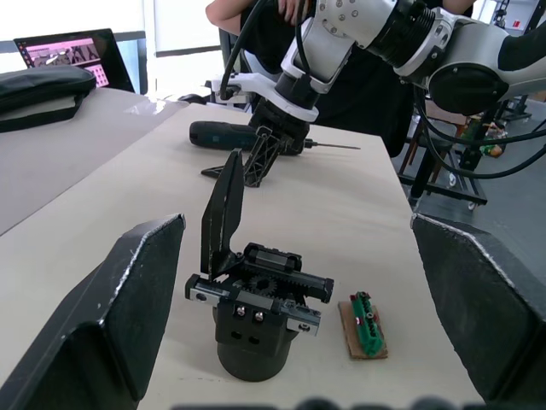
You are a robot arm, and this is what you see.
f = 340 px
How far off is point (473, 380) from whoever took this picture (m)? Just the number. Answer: 0.073
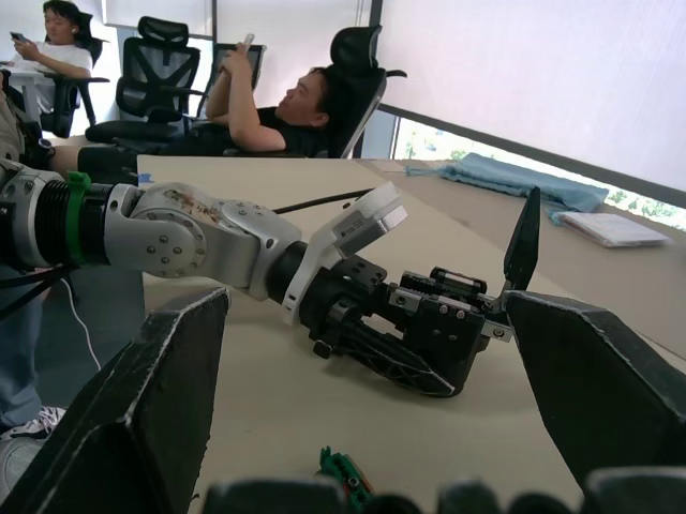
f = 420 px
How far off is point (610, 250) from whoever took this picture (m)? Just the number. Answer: 0.552
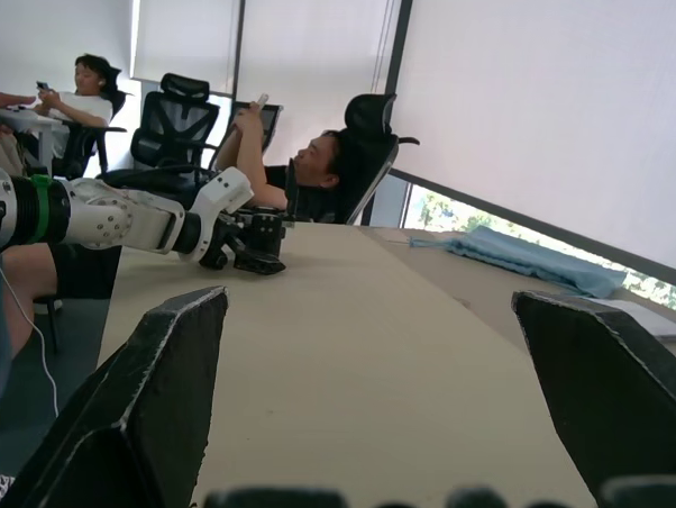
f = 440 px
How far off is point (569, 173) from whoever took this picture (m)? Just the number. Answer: 1.026
